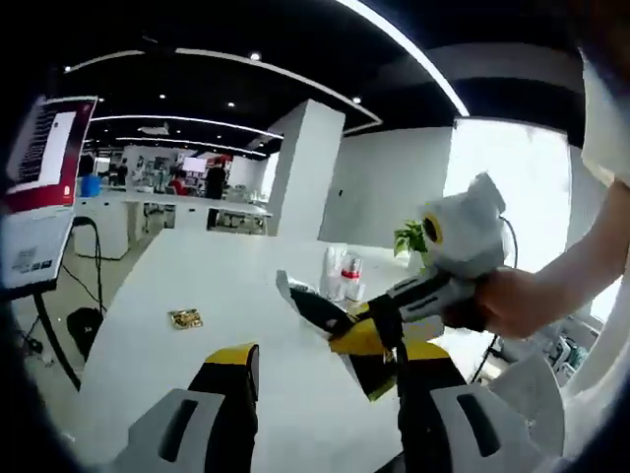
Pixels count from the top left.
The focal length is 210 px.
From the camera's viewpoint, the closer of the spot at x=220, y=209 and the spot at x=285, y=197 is the spot at x=220, y=209.
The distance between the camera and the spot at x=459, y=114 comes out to 7 feet.
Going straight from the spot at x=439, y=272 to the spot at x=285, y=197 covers 9 feet.
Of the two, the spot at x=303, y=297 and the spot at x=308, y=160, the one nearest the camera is the spot at x=303, y=297.
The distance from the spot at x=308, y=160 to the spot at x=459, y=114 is 8 feet.
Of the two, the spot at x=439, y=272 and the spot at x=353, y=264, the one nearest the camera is the spot at x=439, y=272.
